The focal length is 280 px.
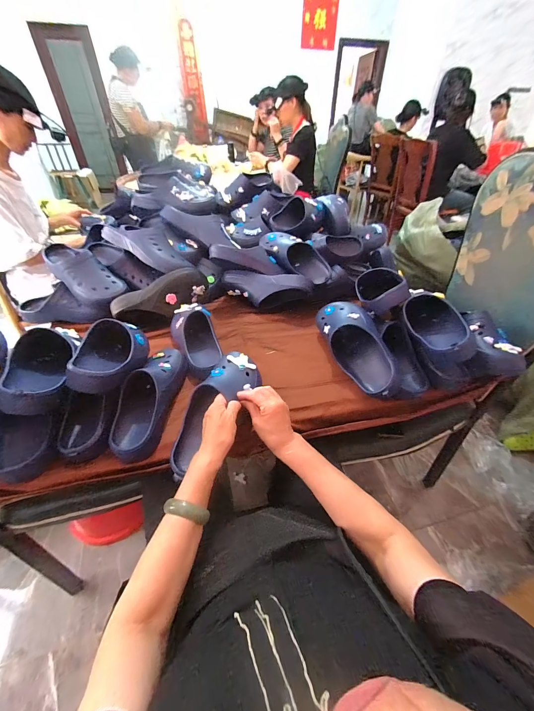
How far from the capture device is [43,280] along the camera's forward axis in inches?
48.13

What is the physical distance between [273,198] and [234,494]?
44.85 inches

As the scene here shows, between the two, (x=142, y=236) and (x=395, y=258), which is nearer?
(x=142, y=236)

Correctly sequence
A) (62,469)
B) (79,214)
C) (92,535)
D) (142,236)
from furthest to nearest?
(79,214) → (92,535) → (142,236) → (62,469)

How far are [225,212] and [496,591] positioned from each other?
1518 millimetres

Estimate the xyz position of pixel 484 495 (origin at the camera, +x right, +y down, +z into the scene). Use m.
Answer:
(0.826, 0.531, 1.061)

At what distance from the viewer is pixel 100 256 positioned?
0.890 metres

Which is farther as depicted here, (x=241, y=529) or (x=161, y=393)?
(x=161, y=393)

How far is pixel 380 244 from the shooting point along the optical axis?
3.800ft

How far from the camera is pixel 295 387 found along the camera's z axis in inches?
26.48

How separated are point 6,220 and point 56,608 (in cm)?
126.4

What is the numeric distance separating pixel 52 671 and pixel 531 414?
1.801 metres

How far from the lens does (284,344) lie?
28.91 inches

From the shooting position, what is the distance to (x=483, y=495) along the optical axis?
3.479 feet

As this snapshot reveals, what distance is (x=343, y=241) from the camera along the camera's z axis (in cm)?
97.7

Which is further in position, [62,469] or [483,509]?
[483,509]

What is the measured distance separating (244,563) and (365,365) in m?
0.442

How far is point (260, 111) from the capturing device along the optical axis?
2.240 meters

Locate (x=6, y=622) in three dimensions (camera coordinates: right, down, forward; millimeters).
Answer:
(-1607, 1650, 1719)

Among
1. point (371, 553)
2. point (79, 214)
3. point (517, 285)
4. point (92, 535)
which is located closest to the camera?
point (371, 553)

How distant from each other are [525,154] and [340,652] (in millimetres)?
1029

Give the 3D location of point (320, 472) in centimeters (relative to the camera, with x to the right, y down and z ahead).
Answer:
(8.5, 18.4, 43.9)

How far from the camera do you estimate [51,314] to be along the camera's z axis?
79.6 centimetres
